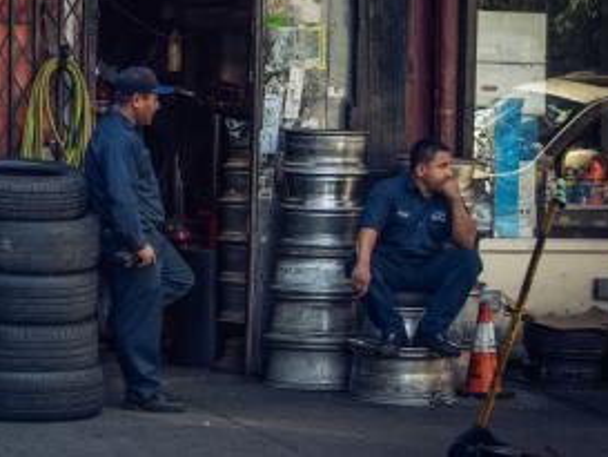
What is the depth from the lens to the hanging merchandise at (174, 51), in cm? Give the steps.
Edge pixels: (174, 29), (174, 72)
Real span across the view ≈ 31.4 cm
Span in the image = 72 − 29 = 43 px
Focal length ≈ 2040 px
Depth = focal length × real span / span in the image = 2040 × 31.4 / 43 = 1489.7 cm
